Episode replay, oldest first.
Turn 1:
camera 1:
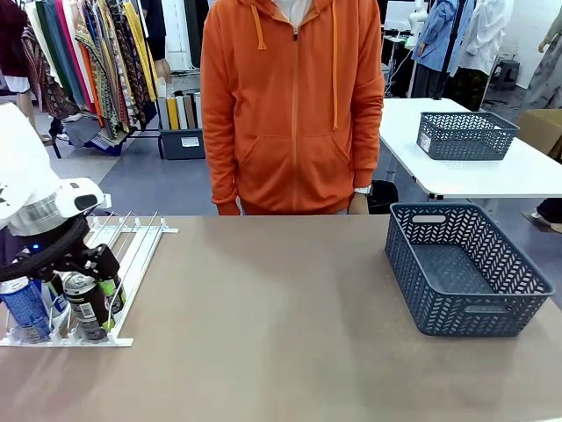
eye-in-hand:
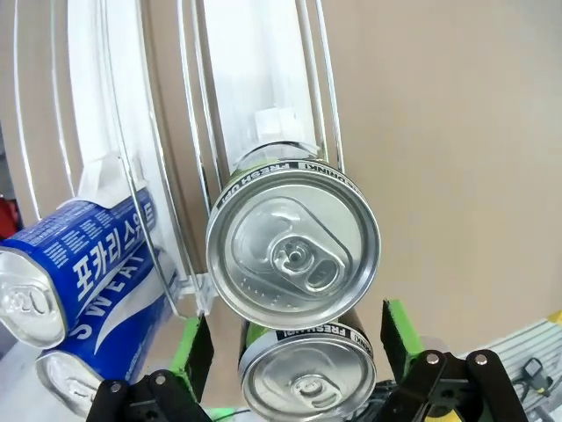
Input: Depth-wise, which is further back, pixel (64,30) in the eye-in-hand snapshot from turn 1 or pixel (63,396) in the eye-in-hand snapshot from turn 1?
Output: pixel (64,30) in the eye-in-hand snapshot from turn 1
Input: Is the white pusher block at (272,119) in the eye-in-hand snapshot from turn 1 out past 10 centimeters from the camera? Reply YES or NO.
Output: YES
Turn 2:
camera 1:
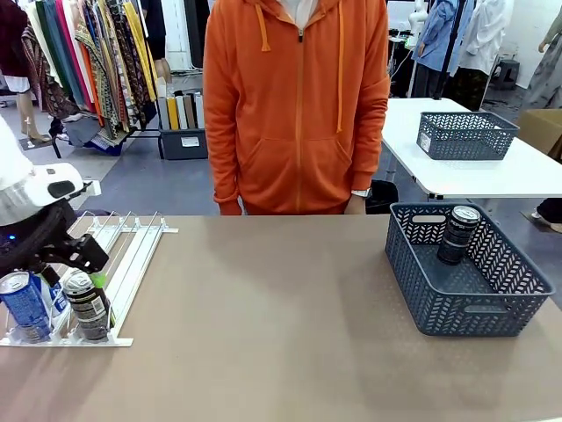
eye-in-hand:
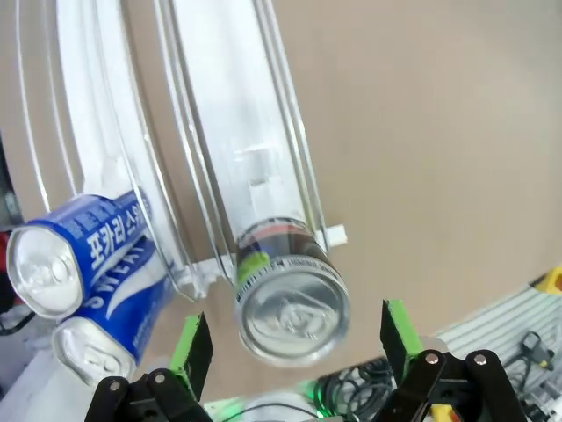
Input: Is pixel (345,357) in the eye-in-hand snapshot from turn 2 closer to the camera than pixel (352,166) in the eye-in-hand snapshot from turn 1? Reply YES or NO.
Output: NO
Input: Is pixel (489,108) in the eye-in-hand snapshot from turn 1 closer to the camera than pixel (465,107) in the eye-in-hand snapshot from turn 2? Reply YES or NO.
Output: YES
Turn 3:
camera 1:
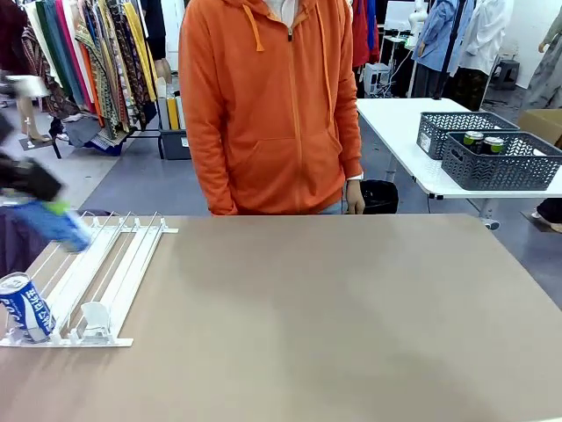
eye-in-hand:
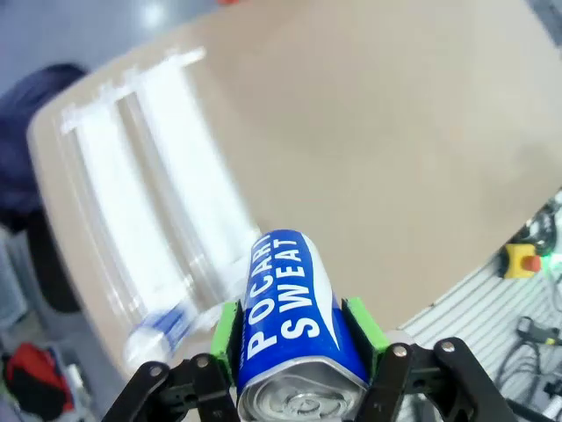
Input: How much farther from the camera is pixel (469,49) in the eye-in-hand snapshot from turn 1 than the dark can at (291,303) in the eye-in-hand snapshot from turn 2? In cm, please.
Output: 7.2 centimeters
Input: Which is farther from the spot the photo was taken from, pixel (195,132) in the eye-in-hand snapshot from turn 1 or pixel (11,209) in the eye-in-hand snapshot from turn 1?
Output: pixel (11,209) in the eye-in-hand snapshot from turn 1
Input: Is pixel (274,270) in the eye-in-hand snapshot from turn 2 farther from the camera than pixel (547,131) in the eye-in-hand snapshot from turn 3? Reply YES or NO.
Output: NO
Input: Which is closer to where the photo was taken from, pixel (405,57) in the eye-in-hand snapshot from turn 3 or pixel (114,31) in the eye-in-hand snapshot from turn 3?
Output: pixel (405,57) in the eye-in-hand snapshot from turn 3
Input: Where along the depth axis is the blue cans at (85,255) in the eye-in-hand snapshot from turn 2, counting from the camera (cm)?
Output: 13.7 centimeters
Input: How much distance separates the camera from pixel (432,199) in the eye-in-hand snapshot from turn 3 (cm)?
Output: 46.8 centimeters
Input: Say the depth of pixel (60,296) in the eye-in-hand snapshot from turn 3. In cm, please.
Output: 86.3 centimeters
